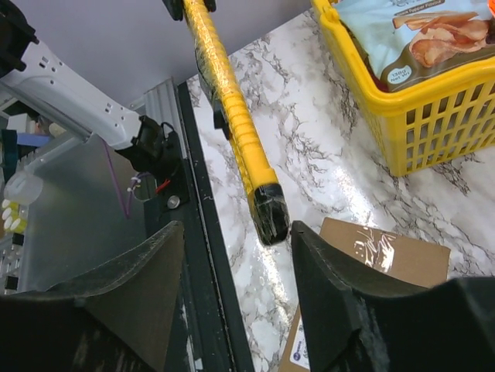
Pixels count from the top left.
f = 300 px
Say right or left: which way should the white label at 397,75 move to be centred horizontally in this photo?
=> Left.
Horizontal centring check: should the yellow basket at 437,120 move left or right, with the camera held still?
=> Left.
